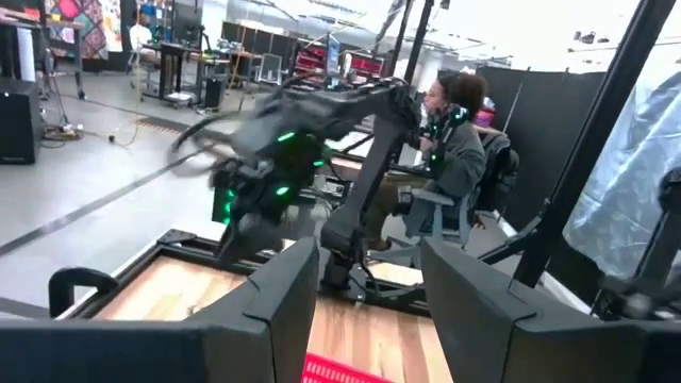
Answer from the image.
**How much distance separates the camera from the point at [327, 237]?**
Approximately 0.68 m

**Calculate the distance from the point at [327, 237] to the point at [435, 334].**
Approximately 0.29 m

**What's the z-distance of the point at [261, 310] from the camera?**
Approximately 0.06 m

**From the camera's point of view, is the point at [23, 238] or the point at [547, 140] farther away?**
The point at [547, 140]

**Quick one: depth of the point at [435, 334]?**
Approximately 0.67 m

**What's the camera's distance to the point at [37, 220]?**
Approximately 2.21 m

